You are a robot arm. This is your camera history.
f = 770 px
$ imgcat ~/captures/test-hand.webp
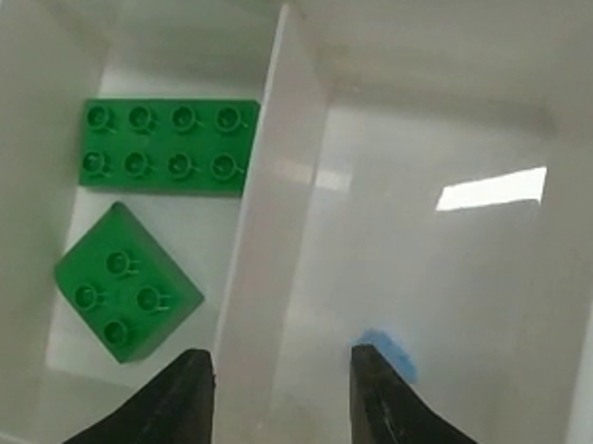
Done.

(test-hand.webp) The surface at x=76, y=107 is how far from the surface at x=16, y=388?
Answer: 9.8 centimeters
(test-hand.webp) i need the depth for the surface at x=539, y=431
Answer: 17.6 centimeters
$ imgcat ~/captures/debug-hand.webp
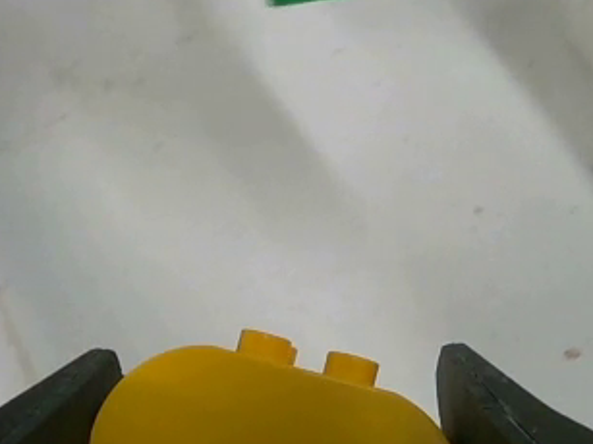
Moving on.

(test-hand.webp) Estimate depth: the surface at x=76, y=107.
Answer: 26.9 centimeters
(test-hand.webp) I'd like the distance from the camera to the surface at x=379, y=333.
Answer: 25.0 centimeters
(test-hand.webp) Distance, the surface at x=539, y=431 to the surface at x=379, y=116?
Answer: 12.0 centimeters
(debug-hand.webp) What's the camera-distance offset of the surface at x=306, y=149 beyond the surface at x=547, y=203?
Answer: 4.8 centimeters
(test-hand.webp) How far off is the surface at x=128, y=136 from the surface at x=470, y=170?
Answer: 11.6 centimeters
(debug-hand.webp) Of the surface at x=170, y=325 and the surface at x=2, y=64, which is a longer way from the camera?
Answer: the surface at x=2, y=64
